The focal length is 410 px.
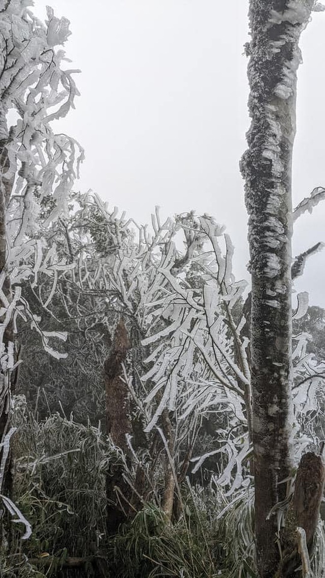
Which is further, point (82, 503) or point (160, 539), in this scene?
point (82, 503)

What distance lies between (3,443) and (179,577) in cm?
102

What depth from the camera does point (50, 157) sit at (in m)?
1.94

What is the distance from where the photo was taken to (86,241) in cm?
527

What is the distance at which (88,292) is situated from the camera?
158 inches

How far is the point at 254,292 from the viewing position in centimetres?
110

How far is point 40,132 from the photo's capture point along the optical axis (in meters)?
1.79

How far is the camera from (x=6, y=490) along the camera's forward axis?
1.55 metres

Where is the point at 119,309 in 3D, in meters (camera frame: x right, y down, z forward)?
(-0.47, 0.22, 4.48)

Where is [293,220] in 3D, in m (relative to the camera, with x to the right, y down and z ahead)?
(0.39, -0.21, 1.24)

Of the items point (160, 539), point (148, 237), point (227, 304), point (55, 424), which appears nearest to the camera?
point (227, 304)

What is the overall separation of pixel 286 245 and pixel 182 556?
141 centimetres

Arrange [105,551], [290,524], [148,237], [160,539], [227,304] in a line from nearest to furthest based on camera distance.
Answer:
[290,524], [227,304], [160,539], [105,551], [148,237]

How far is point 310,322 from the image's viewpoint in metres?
5.78

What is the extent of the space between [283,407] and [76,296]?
4473 millimetres

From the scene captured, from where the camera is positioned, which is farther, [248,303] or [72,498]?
[72,498]

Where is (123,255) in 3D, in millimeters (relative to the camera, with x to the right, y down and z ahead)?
(-382, -320, 4004)

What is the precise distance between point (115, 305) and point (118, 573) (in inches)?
110

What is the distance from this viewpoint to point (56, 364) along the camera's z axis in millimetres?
5605

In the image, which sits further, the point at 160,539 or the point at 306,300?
the point at 160,539

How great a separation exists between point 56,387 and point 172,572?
4082 millimetres

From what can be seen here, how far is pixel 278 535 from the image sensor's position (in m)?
1.04

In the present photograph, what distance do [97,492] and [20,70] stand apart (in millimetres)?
2722
